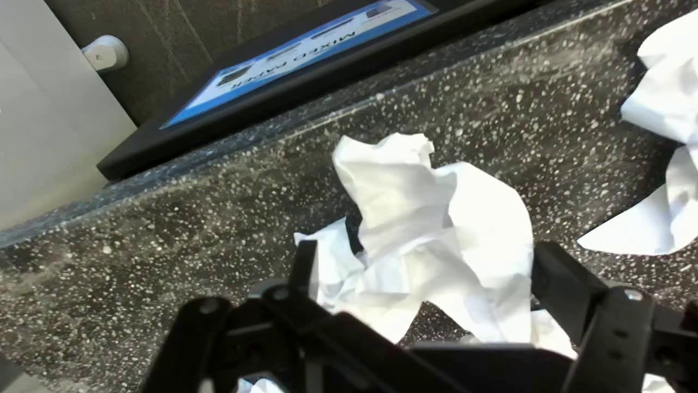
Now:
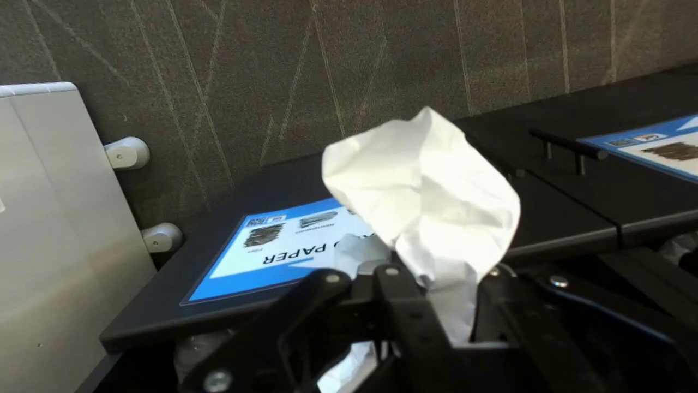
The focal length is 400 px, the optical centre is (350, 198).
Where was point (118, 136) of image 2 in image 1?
[91, 36]
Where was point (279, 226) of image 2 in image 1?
[248, 67]
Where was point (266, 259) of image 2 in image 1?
[234, 86]
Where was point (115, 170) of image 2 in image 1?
[99, 72]
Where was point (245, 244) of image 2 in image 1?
[217, 85]
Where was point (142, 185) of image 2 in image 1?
[129, 85]
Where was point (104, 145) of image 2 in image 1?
[81, 48]
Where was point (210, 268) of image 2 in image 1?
[187, 105]
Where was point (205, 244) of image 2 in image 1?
[183, 96]
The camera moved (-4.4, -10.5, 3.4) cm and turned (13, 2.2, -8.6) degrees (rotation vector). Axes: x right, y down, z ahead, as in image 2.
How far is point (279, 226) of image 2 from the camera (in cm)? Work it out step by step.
In image 1: (248, 67)
Lens distortion: small
With the camera's turn undone = (248, 67) rotated by (-13, -2.2, 8.6) degrees = (250, 147)
Disparity in y = 147 - 226 = -79 px
Pixels from centre = 147 - 198 = -51 px
Depth = (focal length × move down - pixels from centre × move ahead) / disparity = (400 × (-10.5) - (-51) × 3.4) / (-79) = (-4200 - (-173.4)) / (-79) = -4026.6 / (-79) = 51.0 cm
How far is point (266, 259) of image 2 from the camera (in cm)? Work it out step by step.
In image 1: (234, 86)
Lens distortion: small
With the camera's turn undone = (234, 86) rotated by (-13, -2.2, 8.6) degrees = (233, 162)
Disparity in y = 162 - 259 = -97 px
Pixels from centre = 162 - 198 = -36 px
Depth = (focal length × move down - pixels from centre × move ahead) / disparity = (400 × (-10.5) - (-36) × 3.4) / (-97) = (-4200 - (-122.4)) / (-97) = -4077.6 / (-97) = 42.0 cm
